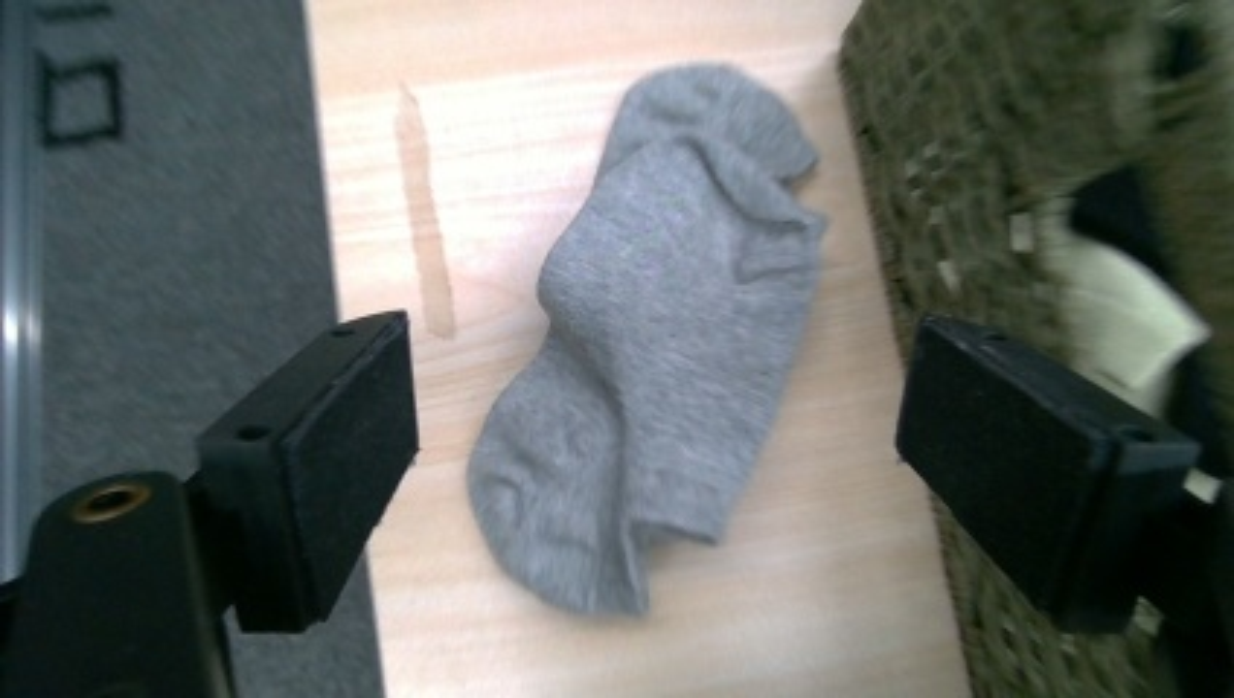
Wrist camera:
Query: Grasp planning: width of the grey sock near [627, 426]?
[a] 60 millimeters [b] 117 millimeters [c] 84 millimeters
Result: c
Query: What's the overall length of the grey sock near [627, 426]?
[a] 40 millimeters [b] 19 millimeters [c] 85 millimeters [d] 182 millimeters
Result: d
